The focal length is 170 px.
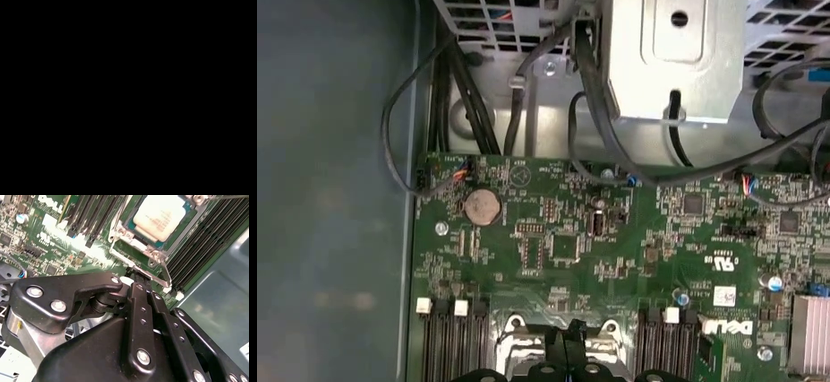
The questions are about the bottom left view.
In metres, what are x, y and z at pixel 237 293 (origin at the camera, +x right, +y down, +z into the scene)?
(0.108, 0.004, 0.156)

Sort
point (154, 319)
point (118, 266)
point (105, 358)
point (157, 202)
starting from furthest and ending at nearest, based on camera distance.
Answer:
point (118, 266) → point (157, 202) → point (154, 319) → point (105, 358)

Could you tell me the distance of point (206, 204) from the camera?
170 millimetres

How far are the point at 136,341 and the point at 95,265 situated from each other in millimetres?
150

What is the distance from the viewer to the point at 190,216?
176 millimetres

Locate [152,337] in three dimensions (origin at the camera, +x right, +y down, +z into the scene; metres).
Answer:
(0.013, 0.023, 0.077)

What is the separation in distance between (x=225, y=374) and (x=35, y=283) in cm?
10.4

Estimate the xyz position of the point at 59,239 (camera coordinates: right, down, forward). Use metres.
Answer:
(-0.074, -0.056, 0.189)

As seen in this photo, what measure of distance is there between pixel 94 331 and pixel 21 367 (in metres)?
0.149

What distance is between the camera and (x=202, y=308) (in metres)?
0.187

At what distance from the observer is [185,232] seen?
184mm

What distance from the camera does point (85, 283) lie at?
0.097m

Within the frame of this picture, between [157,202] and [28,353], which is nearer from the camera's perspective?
[28,353]

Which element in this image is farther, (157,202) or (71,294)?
(157,202)

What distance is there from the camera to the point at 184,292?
22.2cm

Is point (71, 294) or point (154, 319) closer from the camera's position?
point (71, 294)

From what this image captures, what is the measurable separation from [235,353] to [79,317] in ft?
0.409

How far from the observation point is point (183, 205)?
166mm

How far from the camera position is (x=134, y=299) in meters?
0.104

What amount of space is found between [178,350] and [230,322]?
0.100m

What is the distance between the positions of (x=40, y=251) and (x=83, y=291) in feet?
0.446

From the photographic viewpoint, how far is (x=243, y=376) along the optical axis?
0.294 feet

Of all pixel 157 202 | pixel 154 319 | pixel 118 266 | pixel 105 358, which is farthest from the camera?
pixel 118 266
